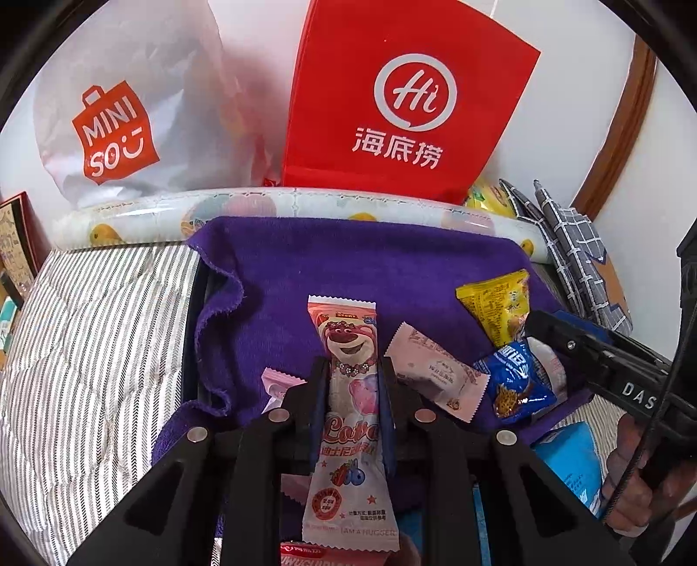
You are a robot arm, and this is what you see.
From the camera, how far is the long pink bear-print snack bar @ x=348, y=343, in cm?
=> 11.9 cm
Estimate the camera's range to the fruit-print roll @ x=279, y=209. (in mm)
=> 205 mm
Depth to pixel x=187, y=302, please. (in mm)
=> 177 mm
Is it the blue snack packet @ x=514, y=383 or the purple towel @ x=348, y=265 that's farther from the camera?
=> the purple towel
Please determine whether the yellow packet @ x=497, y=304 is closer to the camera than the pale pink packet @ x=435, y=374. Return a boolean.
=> false
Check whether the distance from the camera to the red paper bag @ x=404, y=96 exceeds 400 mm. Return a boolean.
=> false
